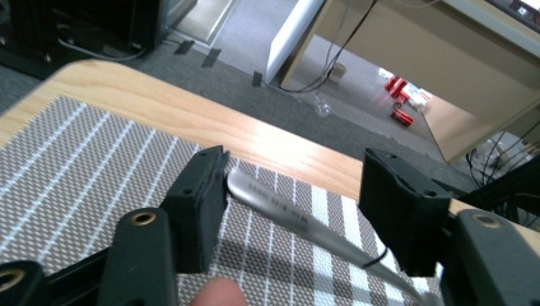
Pixel (418, 46) and pixel (192, 94): which of them is farther from the lens?
Options: pixel (192, 94) | pixel (418, 46)
pixel (418, 46)

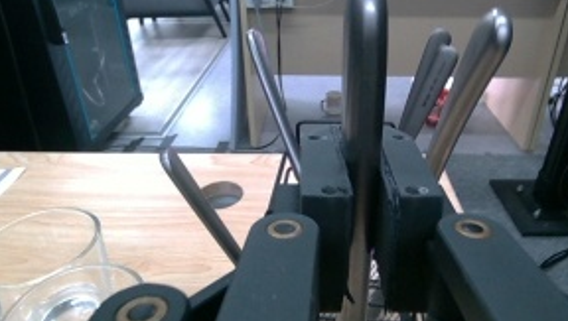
Pixel (219, 255) and pixel (381, 156): which of them is farther from the lens?
Options: pixel (381, 156) | pixel (219, 255)
pixel (219, 255)

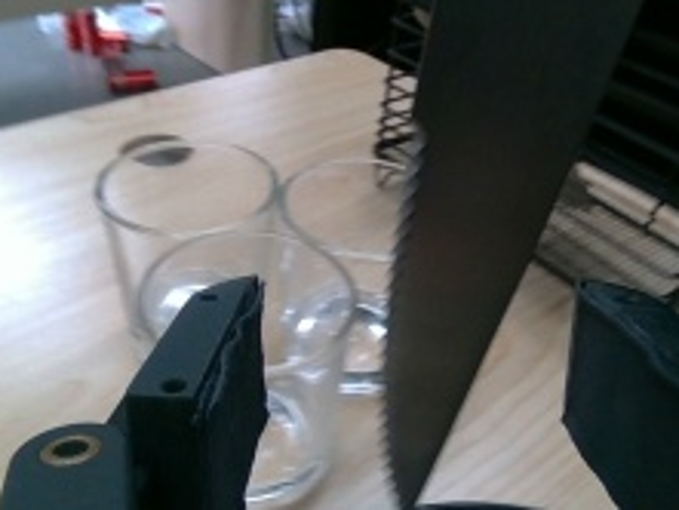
Pixel (311, 139) and pixel (182, 182): which of them is farther from the lens?
Options: pixel (311, 139) | pixel (182, 182)
pixel (311, 139)

